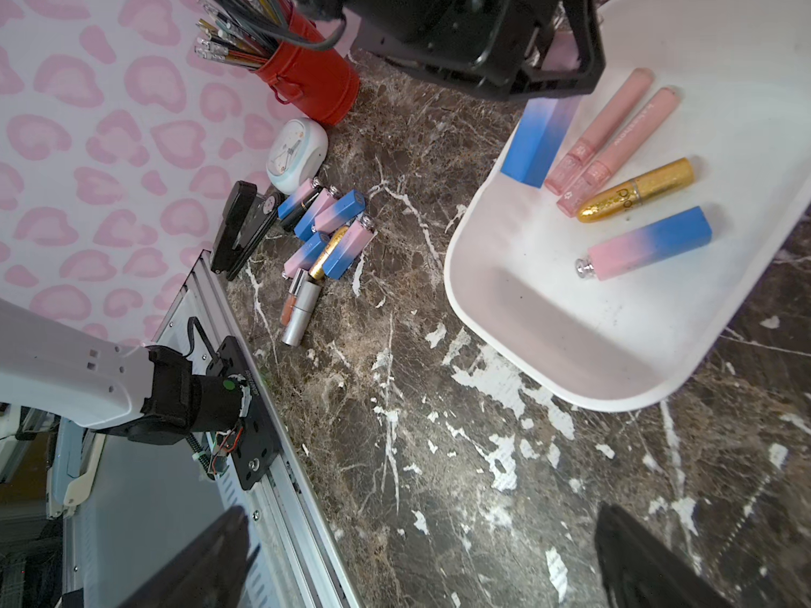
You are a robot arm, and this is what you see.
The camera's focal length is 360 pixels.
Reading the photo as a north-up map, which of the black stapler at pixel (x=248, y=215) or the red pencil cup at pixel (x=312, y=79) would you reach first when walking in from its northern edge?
the red pencil cup
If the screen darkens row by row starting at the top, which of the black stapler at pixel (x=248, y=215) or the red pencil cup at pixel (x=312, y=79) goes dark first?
the red pencil cup
